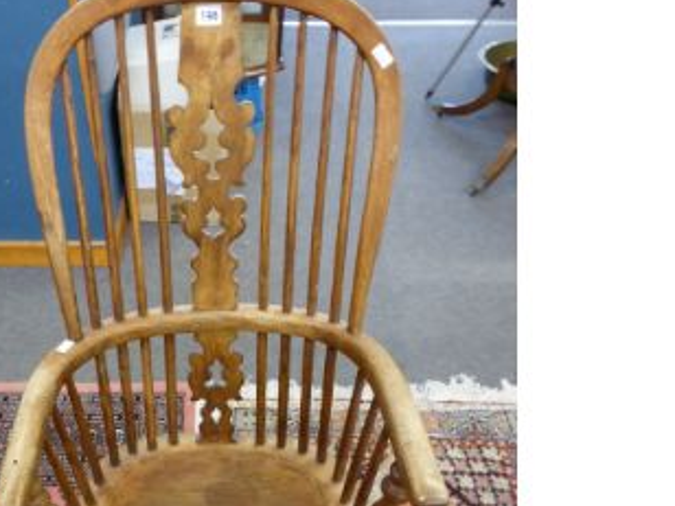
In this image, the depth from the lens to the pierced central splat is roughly 1.36 m.
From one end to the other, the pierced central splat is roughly 0.62 m.
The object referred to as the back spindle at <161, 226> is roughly 0.62 m long.
